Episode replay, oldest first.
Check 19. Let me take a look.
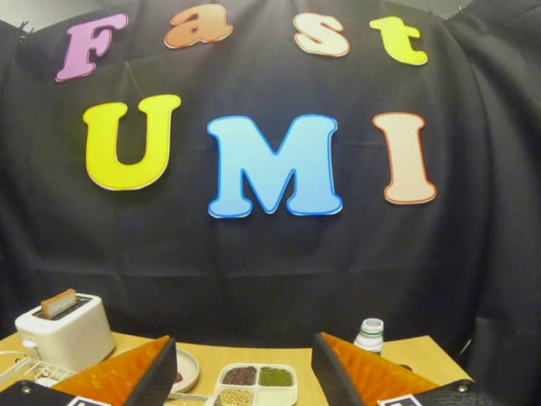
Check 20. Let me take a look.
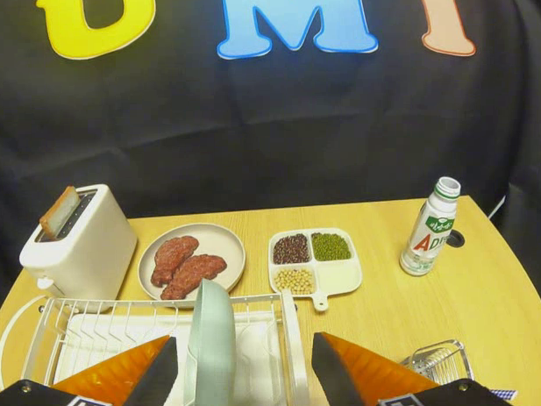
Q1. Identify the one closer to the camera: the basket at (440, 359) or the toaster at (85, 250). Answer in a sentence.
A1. The basket is nearer the lens.

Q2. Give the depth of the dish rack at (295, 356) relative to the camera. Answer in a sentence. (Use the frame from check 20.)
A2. That's 9.2 inches.

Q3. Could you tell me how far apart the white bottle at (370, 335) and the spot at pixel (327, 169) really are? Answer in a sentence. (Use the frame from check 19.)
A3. My estimate is 19.2 inches.

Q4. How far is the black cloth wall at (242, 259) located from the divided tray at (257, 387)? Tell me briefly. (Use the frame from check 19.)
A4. Approximately 14.7 inches.

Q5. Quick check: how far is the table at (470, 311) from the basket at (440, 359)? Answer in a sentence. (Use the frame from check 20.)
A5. It comes to 6.0 inches.

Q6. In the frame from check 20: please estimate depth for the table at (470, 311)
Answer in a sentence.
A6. I'd estimate 14.4 inches.

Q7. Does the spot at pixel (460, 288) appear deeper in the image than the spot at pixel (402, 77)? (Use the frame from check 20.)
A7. No

